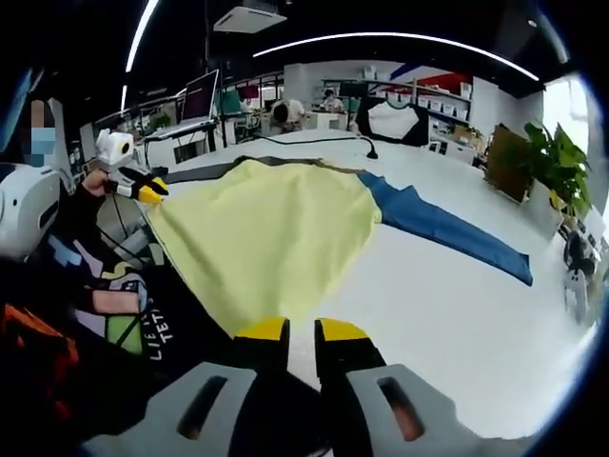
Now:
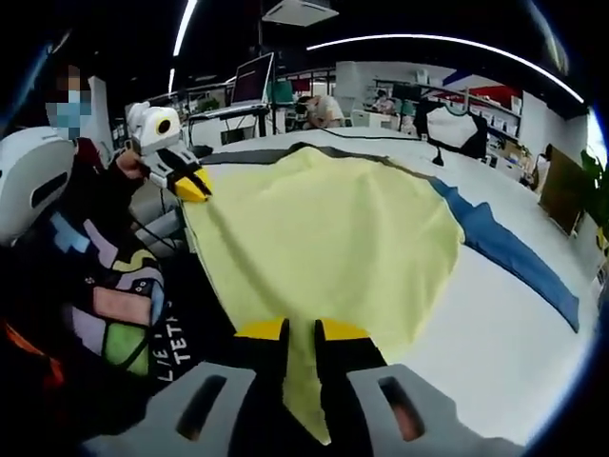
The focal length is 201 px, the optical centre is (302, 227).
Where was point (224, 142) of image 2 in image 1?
[177, 159]
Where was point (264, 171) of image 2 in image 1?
[212, 185]
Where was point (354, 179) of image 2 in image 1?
[288, 182]
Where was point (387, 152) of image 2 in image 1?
[322, 154]
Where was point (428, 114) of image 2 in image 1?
[370, 111]
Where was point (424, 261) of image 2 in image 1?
[339, 239]
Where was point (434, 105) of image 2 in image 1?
[375, 101]
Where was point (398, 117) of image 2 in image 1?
[346, 115]
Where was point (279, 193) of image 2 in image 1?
[225, 203]
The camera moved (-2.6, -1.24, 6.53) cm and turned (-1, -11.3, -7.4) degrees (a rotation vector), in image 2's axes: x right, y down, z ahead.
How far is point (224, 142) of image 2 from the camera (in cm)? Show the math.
Same point in image 1: (177, 159)
Lens distortion: too large to triangulate
Estimated depth ≈ 195.9 cm
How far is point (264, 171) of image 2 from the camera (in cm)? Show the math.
Same point in image 1: (212, 185)
Lens distortion: too large to triangulate
Estimated depth ≈ 34.8 cm
